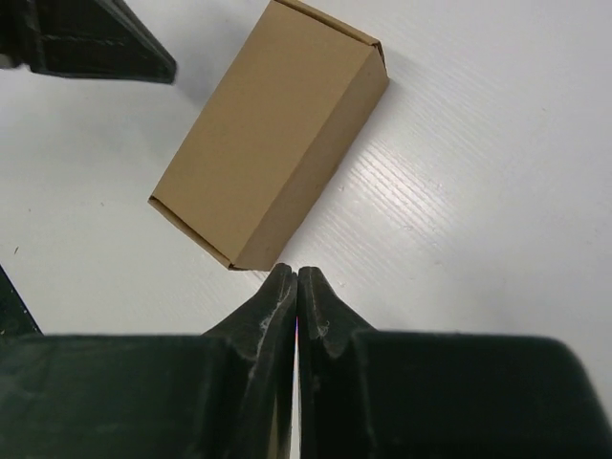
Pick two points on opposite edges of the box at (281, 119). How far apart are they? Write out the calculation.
Actual size ≈ 18.2 cm
Edges: (202, 247), (341, 22)
Size in pixels = √((341 - 202)² + (247 - 22)²) = 264 px
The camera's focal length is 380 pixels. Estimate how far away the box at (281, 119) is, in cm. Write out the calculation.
Distance = focal length · actual size / size in pixels = 380 · 18.2 / 264 = 26.2 cm
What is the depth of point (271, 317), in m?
0.089
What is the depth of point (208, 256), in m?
0.327
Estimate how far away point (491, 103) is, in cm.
26.4
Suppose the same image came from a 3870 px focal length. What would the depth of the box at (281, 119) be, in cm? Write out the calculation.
Distance = focal length · actual size / size in pixels = 3870 · 18.2 / 264 = 266.8 cm
